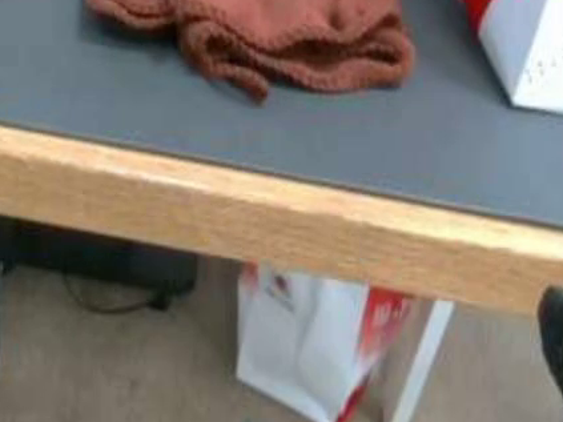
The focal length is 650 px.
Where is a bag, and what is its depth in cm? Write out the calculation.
Pixel: (314, 333)
Edges: (238, 289), (373, 367)
Span in pixels = sqrt((373 - 238)^2 + (367 - 289)^2) = 156 px
Physical span ≈ 24.8 cm
Distance = focal length * physical span / span in pixels = 650 * 24.8 / 156 = 103.3 cm
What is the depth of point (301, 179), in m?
0.231
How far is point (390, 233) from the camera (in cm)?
22.4
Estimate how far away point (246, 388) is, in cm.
115.5
